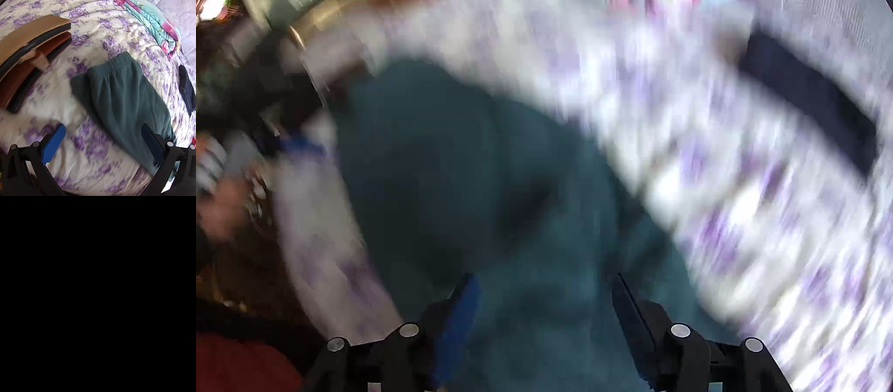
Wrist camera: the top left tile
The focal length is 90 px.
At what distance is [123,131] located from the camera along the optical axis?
5.06 inches

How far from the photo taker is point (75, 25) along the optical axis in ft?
0.482

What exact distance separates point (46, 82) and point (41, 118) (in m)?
0.046

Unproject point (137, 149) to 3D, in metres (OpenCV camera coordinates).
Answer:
(0.069, 0.090, 0.135)

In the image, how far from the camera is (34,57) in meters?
0.087

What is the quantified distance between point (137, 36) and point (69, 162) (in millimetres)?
356

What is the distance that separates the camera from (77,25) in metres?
0.148

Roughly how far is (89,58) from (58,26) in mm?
74

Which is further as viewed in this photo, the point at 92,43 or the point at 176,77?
the point at 176,77

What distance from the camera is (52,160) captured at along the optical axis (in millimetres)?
87

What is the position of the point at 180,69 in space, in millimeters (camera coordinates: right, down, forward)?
(515, -181, 390)

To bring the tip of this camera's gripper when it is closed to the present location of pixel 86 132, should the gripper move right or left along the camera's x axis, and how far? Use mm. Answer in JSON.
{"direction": "left", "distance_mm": 22}

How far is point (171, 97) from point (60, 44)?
36.8 centimetres

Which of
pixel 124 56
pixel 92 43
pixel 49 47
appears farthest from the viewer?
pixel 92 43

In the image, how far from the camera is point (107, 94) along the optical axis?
0.108 meters

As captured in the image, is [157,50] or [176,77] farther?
[176,77]

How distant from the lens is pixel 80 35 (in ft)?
0.486

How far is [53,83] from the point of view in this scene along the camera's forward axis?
0.362 feet

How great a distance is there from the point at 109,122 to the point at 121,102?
0.030 metres

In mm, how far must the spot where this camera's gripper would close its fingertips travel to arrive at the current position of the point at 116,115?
24

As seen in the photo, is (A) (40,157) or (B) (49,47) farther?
(B) (49,47)

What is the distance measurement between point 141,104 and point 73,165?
0.484ft

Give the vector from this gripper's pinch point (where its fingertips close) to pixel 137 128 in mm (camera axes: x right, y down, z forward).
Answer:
(60, 17, 14)

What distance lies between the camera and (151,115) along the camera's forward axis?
16.0 centimetres

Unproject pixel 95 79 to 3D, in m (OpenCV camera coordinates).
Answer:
(-0.002, -0.021, 0.104)

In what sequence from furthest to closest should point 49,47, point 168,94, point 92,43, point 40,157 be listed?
1. point 168,94
2. point 92,43
3. point 49,47
4. point 40,157

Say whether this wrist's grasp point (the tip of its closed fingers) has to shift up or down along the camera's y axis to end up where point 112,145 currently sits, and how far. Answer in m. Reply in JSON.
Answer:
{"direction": "down", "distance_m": 0.034}
